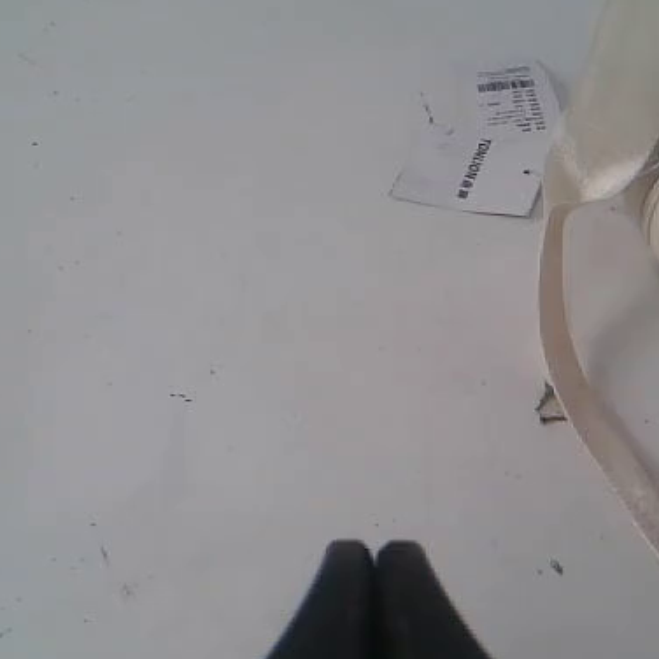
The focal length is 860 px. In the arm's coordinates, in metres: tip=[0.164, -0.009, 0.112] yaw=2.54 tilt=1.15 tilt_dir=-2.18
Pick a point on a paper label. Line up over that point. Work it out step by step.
Paper label: at (479, 151)
Going straight down, the gripper lands: below the image
Offset right in the image ≈ 0.056 m
Offset up in the image ≈ 0.310 m
Image right, in the arm's axes = (cos(yaw), sin(yaw)) = (cos(2.54), sin(2.54)) = (-0.824, 0.566)
Image up, in the arm's axes = (-sin(yaw), cos(yaw)) = (-0.566, -0.824)
Move = offset right · image right + offset up · image up = 0.056 · (-0.824, 0.566) + 0.310 · (-0.566, -0.824) = (-0.222, -0.224) m
Target = tip + move = (0.164, -0.009) + (-0.222, -0.224) = (-0.058, -0.233) m
Distance to move = √((-0.222)² + (-0.224)²) = 0.315 m
Lined up already (within 0.02 m)? 0.315 ≥ 0.02, so no
